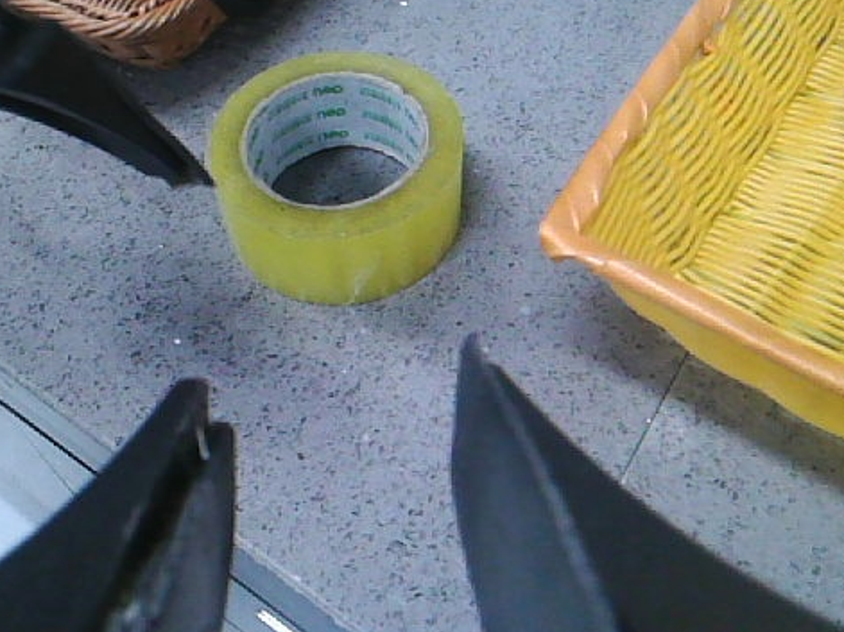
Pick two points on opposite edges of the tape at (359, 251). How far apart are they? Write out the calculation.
Actual span ≈ 11.6 cm
Edges: (336, 54), (336, 303)
Span in the image = 303 - 54 = 249 px
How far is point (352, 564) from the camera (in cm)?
31.1
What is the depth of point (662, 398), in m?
0.34
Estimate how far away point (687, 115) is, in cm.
35.6
